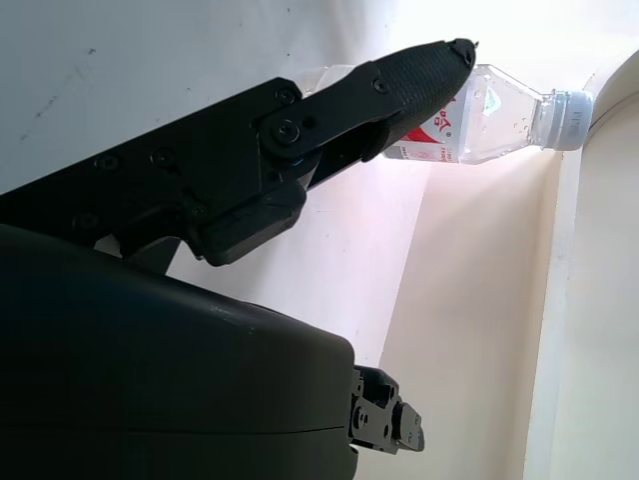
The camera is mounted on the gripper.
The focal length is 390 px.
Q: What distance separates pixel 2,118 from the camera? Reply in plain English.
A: Pixel 2,118 is at a depth of 12.0 cm.
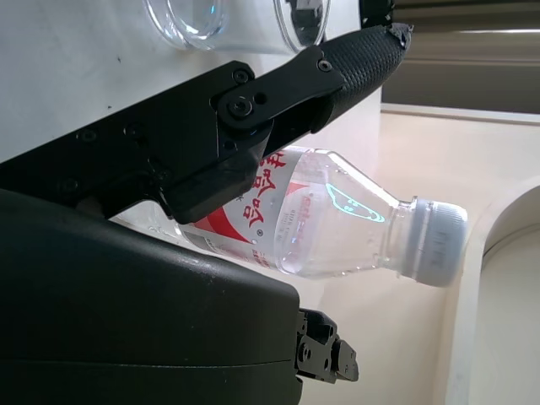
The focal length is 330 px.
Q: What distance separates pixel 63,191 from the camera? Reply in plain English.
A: Pixel 63,191 is at a depth of 6.4 cm.
